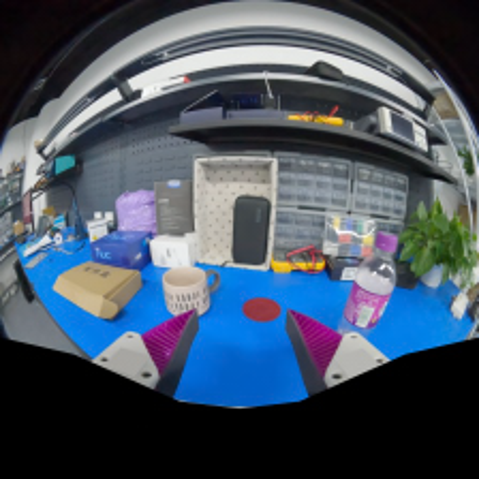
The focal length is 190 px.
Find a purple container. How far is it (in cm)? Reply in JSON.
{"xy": [135, 212], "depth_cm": 63.3}
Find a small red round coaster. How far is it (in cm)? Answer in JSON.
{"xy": [261, 308], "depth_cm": 40.7}
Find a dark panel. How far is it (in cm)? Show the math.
Pixel: (236, 214)
Opposite edges: (252, 197), (252, 264)
Size in the image = 264 − 197 = 67 px
Actual size ≈ 20.8 cm
Distance = focal length × actual size ÷ size in the image = 190 × 20.8 ÷ 67 = 59.0 cm
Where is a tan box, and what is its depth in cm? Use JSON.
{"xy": [97, 287], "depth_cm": 32.4}
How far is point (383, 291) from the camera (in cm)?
15.8
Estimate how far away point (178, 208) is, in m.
0.62
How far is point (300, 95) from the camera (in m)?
0.56
